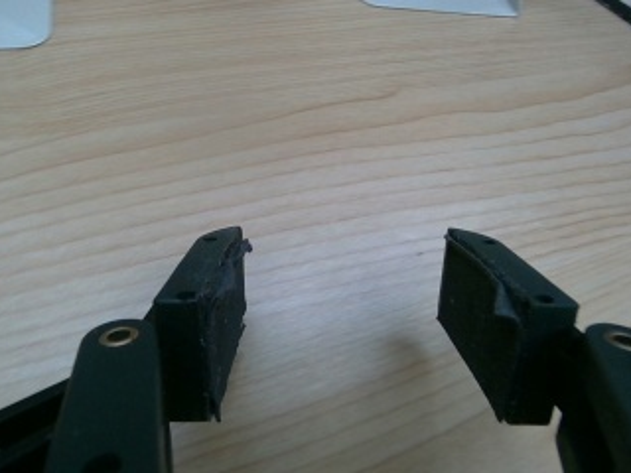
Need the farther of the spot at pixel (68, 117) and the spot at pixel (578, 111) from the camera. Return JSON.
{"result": "spot at pixel (578, 111)"}

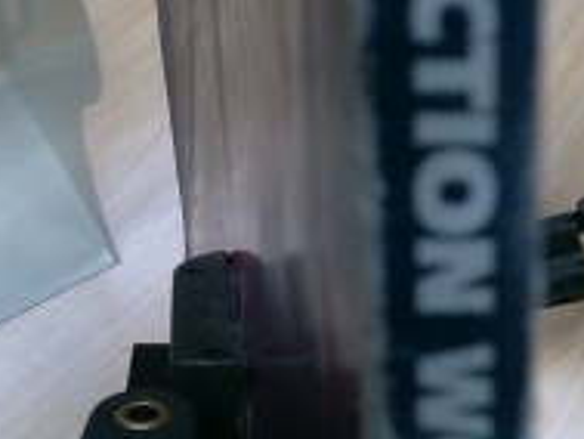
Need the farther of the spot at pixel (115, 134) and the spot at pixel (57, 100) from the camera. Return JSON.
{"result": "spot at pixel (115, 134)"}

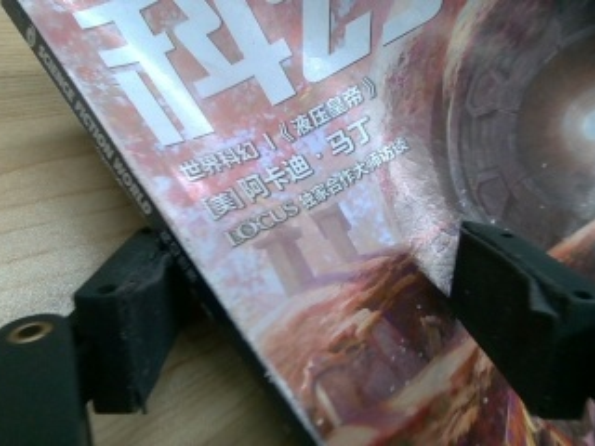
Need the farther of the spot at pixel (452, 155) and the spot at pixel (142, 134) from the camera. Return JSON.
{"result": "spot at pixel (452, 155)"}

